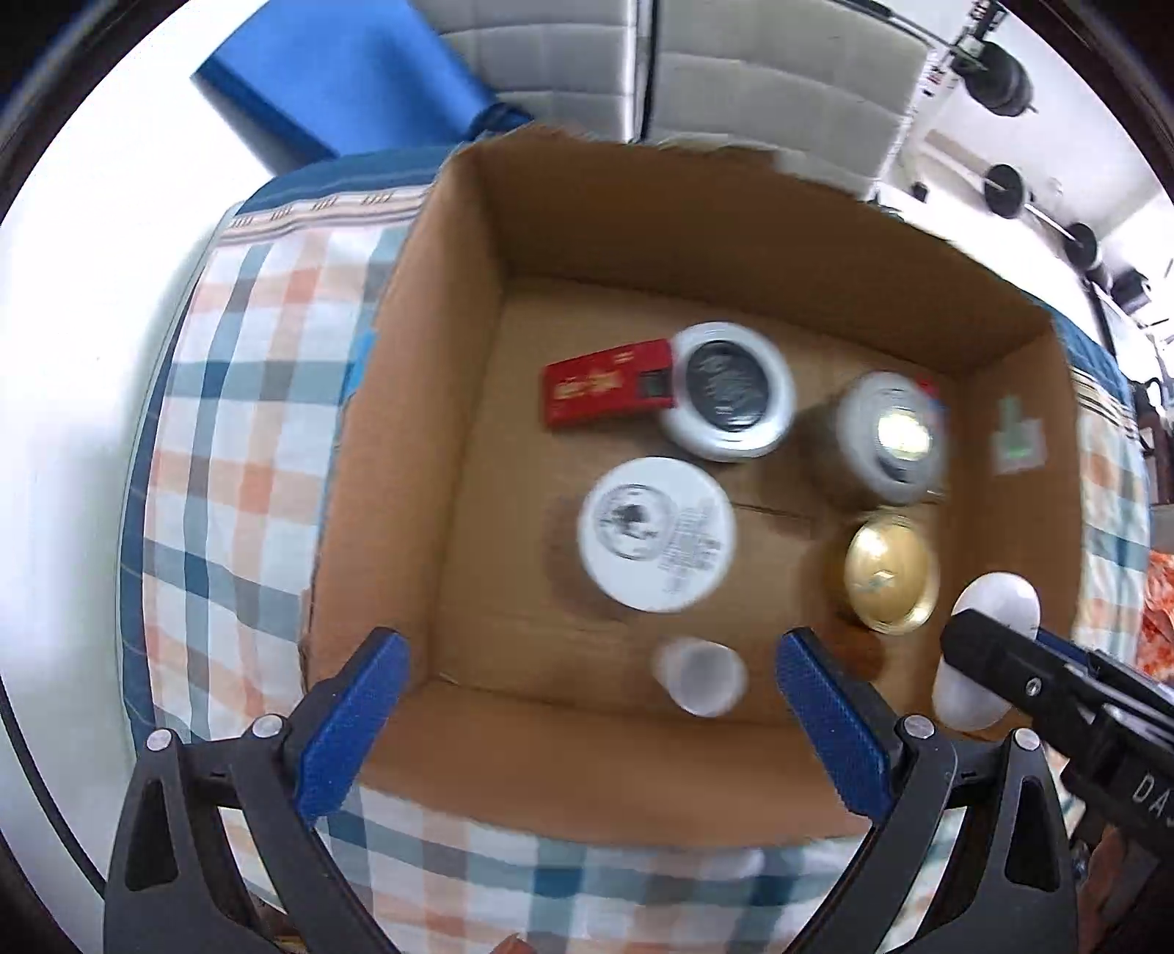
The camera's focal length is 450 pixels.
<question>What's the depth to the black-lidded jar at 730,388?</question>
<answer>Approximately 21.1cm.</answer>
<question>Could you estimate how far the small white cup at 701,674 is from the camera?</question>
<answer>Approximately 18.0cm.</answer>
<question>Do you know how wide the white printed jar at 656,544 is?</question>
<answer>Approximately 7.0cm.</answer>
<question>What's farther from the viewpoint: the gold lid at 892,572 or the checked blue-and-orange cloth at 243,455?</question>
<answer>The checked blue-and-orange cloth.</answer>
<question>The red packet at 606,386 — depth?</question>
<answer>Approximately 21.2cm.</answer>
